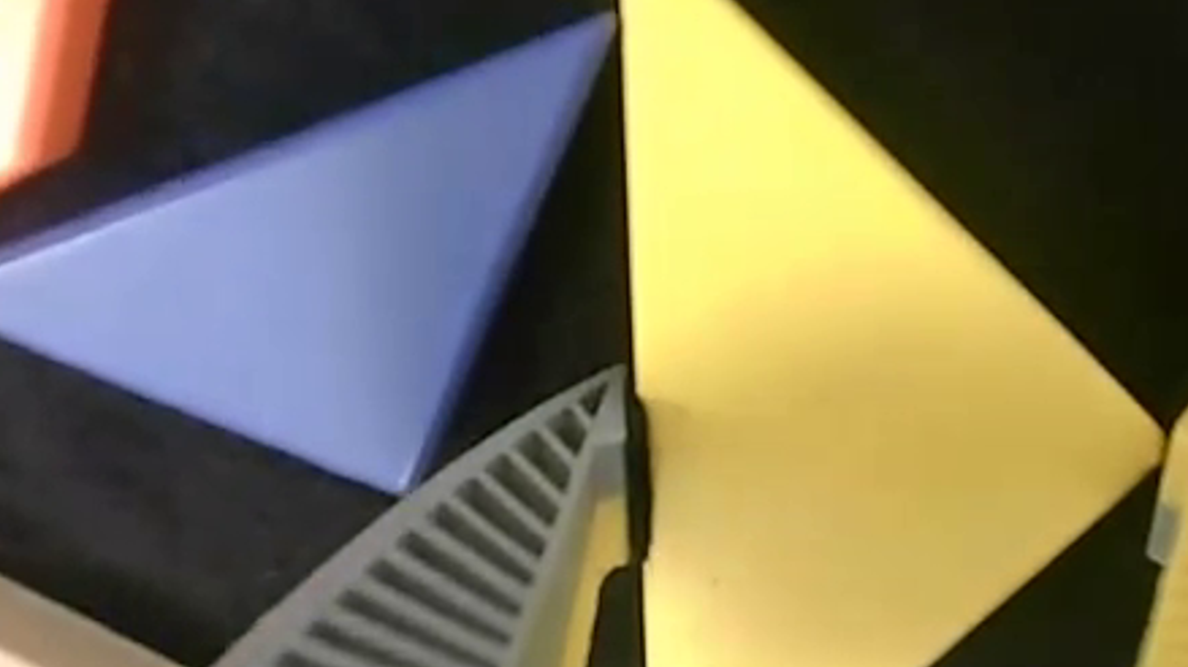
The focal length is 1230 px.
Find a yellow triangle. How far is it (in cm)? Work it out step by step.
Position in the image: (882, 432)
Opposite edges: (641, 392), (1104, 373)
Apparent size = sqrt((1104 - 641)^2 + (392 - 373)^2) = 463 px
Physical size ≈ 4.3 cm
Depth = focal length * physical size / apparent size = 1230 * 4.3 / 463 = 11.4 cm
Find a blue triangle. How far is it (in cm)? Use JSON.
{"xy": [297, 296], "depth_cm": 11.4}
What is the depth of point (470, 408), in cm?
12.6
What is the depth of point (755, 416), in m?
0.12
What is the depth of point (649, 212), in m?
0.11
